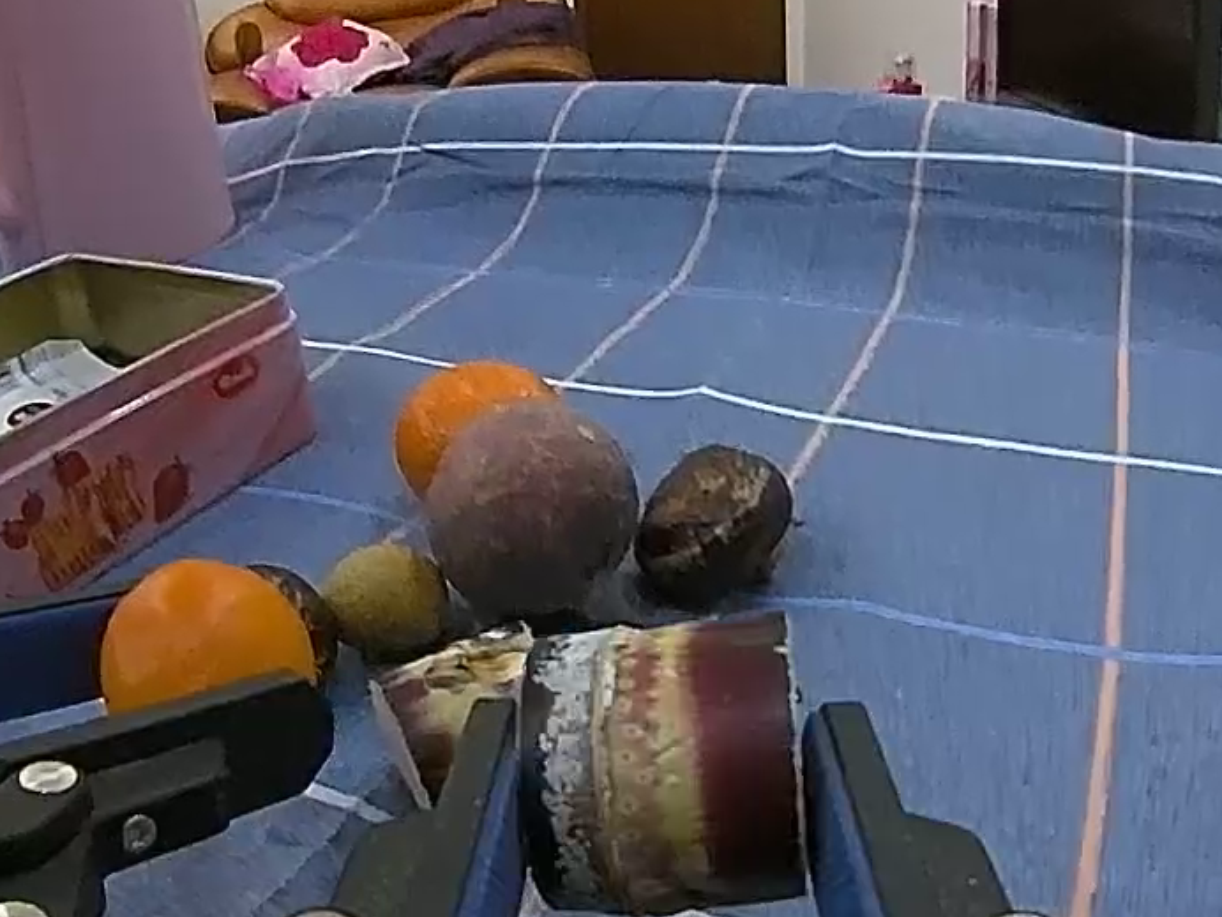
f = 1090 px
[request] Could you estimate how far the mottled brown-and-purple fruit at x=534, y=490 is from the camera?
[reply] 22.0 centimeters.
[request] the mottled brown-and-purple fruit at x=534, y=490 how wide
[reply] 4.2 centimeters.
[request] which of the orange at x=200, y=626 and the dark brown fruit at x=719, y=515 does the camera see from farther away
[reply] The dark brown fruit.
